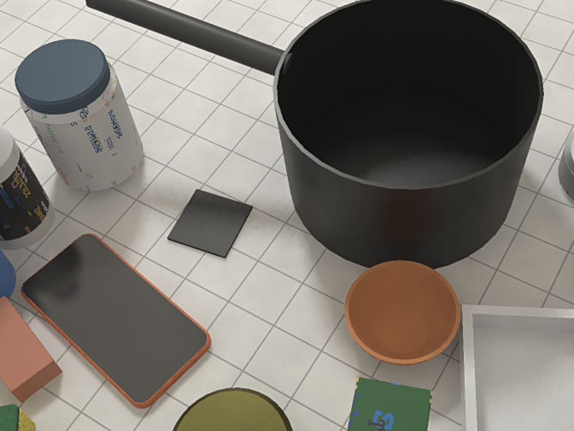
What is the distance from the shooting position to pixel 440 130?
0.67 meters

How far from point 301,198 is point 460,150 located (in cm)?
16.1

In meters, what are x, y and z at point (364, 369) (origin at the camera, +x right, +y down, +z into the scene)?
(0.057, 0.113, 0.554)

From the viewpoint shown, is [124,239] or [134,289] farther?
[124,239]

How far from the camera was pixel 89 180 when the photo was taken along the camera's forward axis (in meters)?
0.65

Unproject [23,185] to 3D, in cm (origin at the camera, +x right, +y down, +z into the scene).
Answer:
(-20.9, -2.4, 60.2)

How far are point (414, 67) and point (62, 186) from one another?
333 mm

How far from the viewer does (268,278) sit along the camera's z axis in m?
0.60

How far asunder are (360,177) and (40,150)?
0.30 meters

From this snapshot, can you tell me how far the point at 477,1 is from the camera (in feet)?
2.53

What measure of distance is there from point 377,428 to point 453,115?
39.9 cm

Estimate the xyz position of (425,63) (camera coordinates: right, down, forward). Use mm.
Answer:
(124, -135, 665)

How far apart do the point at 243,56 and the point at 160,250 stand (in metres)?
0.17

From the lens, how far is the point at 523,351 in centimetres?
54.7

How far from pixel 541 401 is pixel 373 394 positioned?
0.727 ft

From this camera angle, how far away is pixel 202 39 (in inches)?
23.36

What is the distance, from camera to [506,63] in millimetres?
600

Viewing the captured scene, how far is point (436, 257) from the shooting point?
1.908 feet

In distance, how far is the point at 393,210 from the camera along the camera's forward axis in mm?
525
